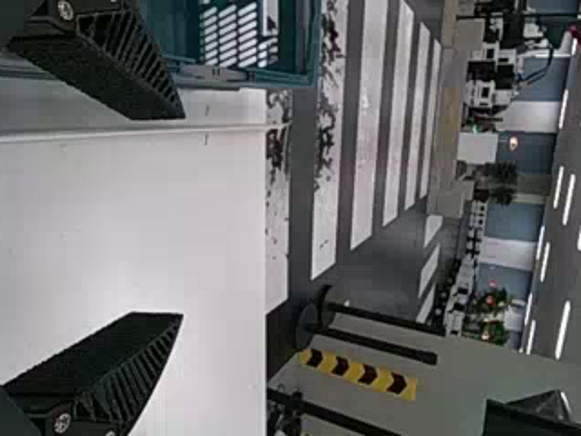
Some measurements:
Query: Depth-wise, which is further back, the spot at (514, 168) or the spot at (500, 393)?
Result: the spot at (514, 168)
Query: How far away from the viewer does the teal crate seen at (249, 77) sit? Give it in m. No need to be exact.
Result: 0.3m
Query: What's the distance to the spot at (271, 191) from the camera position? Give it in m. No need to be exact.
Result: 2.1m
